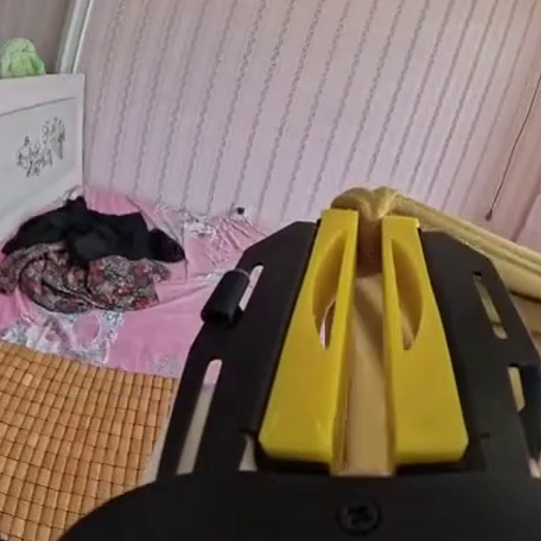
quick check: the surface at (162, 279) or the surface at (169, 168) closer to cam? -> Checking the surface at (162, 279) against the surface at (169, 168), the one with less depth is the surface at (162, 279).
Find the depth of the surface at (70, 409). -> From the lens, the surface at (70, 409) is about 0.9 m away.
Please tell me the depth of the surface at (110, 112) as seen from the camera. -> Looking through the camera, the surface at (110, 112) is about 1.8 m away.
